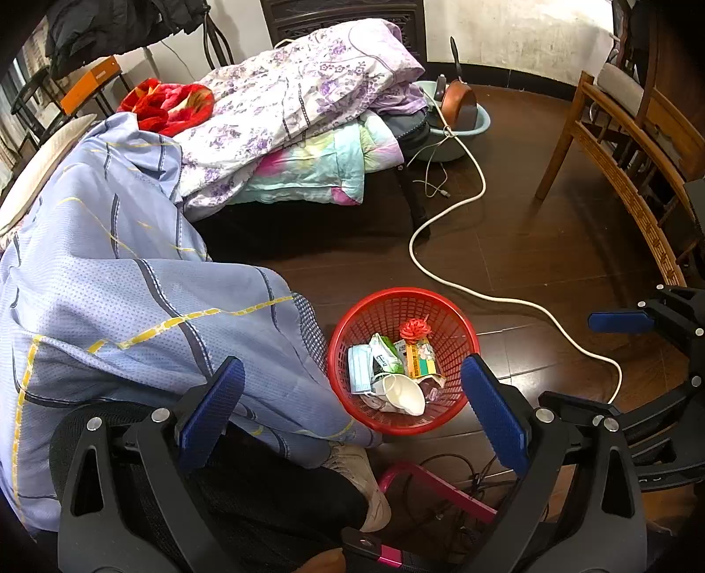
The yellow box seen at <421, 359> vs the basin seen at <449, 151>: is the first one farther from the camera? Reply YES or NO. NO
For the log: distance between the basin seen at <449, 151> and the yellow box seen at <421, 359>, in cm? 58.8 cm
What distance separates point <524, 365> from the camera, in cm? 46.3 cm
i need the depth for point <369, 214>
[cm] 72.8 cm
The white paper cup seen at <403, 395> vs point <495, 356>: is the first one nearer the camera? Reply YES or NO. YES
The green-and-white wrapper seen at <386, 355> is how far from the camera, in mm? 400 mm
